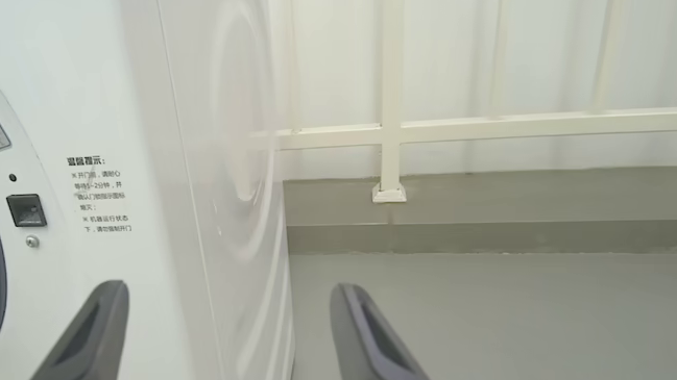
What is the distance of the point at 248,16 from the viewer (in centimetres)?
51.0

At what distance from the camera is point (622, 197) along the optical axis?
1.216 metres

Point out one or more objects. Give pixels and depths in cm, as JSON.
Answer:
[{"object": "white railing", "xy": [539, 122], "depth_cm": 120.9}]

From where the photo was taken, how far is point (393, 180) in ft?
4.135

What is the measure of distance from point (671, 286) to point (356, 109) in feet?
2.261

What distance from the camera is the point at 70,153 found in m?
0.255

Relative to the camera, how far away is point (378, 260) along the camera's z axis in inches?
45.35

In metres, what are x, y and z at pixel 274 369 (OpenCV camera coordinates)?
(-0.078, 0.231, 0.637)

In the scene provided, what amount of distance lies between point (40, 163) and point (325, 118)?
0.998 metres

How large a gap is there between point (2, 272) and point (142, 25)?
0.200 m

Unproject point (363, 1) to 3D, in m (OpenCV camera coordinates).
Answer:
(0.044, -0.390, 1.162)

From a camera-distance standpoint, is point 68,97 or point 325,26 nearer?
point 68,97

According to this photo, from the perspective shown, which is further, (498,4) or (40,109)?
(498,4)

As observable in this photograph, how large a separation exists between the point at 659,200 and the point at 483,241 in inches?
13.97

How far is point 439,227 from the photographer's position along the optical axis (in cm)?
115.0

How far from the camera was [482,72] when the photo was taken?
3.989 feet

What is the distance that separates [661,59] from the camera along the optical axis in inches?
46.85
